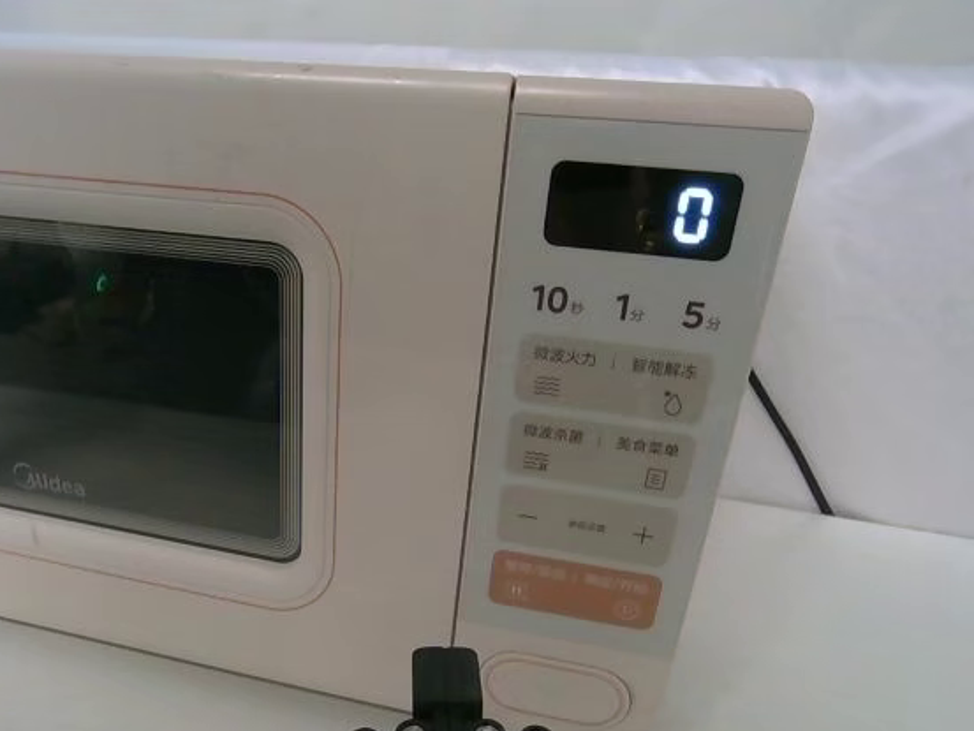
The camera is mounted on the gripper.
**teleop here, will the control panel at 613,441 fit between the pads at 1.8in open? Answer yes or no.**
No

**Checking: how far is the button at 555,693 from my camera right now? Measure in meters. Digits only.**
0.266

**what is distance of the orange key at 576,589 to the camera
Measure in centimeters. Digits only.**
24.8

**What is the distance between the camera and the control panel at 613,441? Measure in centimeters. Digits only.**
22.5

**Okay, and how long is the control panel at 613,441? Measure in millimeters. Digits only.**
197

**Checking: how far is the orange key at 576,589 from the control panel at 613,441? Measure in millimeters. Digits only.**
58

